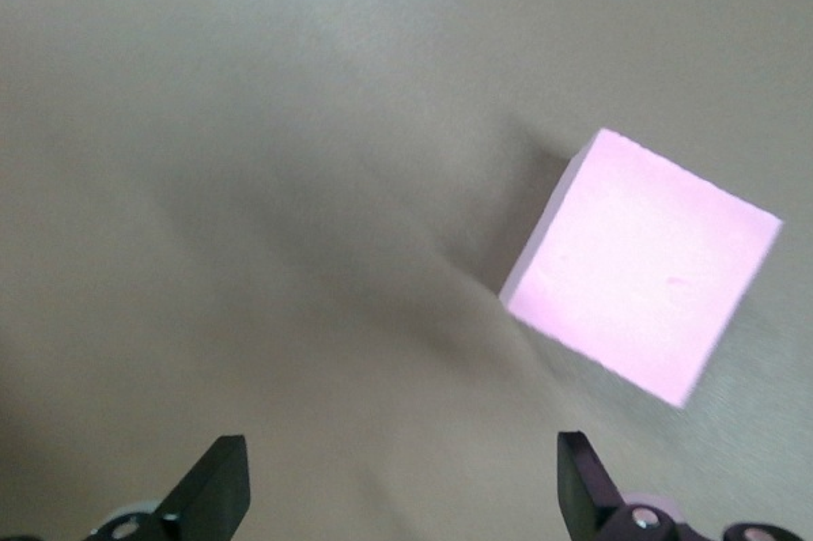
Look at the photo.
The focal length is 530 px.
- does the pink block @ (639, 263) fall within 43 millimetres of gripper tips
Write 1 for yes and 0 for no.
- 0
